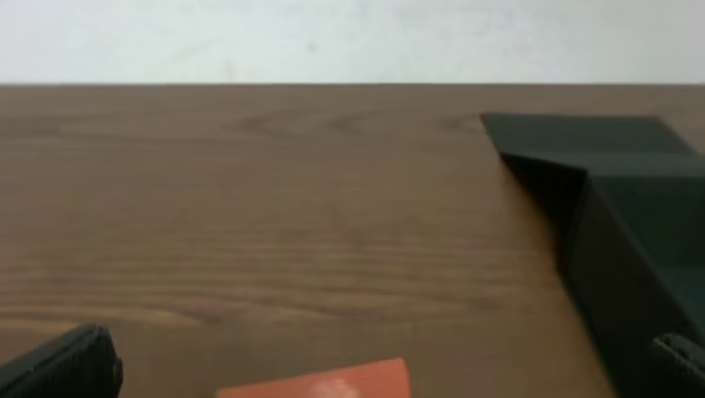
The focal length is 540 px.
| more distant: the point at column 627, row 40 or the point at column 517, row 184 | point at column 627, row 40 |
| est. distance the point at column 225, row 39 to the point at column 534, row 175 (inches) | 13.6 |
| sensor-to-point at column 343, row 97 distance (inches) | 22.6 |
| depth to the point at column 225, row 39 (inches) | 22.4 |
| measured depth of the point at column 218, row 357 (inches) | 11.9 |
